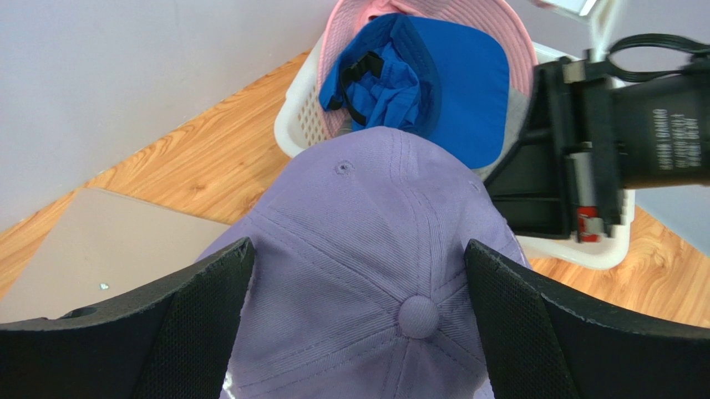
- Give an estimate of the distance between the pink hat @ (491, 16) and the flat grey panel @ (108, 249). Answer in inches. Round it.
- That's roughly 19in.
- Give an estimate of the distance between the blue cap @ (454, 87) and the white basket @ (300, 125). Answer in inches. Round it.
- That's roughly 7in.
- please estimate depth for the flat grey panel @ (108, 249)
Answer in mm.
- Somewhere near 372mm.
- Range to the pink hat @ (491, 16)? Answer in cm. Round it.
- Depth: 40cm.
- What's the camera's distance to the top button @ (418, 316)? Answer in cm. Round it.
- 13cm from the camera.
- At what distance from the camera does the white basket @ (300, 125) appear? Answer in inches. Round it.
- It's about 15in away.
